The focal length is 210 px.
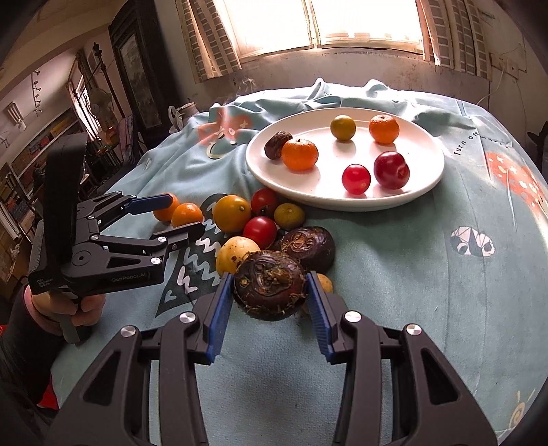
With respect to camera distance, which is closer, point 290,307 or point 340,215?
point 290,307

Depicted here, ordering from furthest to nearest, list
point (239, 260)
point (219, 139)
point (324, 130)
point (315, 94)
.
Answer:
point (315, 94)
point (219, 139)
point (324, 130)
point (239, 260)

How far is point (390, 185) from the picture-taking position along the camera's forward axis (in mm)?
182

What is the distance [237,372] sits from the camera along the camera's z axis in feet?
0.389

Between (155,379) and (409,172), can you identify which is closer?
(155,379)

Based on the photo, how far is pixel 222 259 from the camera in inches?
6.16

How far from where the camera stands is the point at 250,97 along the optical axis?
24.73 inches

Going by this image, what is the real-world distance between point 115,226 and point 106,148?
2.831m

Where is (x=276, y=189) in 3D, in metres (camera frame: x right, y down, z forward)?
(0.005, -0.031, 0.188)

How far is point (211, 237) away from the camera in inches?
8.71

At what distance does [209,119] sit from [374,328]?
0.557 m

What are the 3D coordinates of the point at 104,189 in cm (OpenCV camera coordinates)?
(-157.6, -32.8, 151.3)

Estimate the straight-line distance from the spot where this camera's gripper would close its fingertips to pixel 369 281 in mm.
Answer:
66

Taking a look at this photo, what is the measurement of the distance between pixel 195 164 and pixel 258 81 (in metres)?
1.042

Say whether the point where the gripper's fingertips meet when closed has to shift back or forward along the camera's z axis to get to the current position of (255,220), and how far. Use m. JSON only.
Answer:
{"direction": "forward", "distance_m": 0.058}

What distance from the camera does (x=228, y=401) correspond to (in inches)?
4.05

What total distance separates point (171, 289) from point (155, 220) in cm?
13.0

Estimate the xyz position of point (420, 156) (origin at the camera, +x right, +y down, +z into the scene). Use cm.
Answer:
(19.5, -8.8, 21.5)

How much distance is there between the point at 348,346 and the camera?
2.55 inches

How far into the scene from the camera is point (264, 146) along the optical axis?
0.847ft

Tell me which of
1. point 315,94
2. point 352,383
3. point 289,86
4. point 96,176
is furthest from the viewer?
point 96,176

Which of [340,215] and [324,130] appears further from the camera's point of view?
[324,130]

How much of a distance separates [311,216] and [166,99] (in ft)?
5.400

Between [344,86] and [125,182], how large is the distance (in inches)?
24.55

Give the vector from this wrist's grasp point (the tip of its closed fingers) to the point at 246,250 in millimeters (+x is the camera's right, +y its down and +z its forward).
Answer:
(-19, -17, 26)

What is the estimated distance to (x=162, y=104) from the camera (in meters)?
1.252

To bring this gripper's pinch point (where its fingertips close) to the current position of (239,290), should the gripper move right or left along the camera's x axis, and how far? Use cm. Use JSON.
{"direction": "left", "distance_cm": 1.8}
